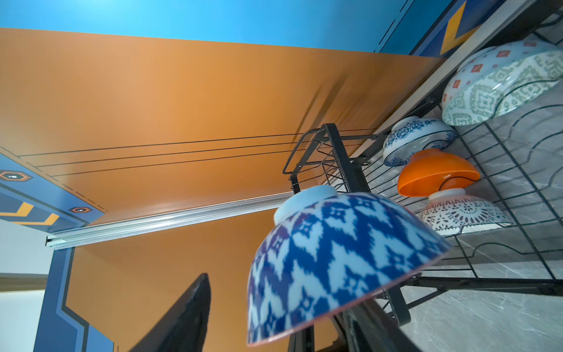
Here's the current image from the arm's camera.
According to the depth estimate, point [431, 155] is 33 cm from the camera.
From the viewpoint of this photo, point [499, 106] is 29 cm away.
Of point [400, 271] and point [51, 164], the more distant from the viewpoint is point [51, 164].
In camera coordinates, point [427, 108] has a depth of 36 cm.
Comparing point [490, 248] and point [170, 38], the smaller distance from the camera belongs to point [170, 38].
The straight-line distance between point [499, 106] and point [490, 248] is 22 cm.
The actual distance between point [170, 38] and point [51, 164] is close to 35 cm.
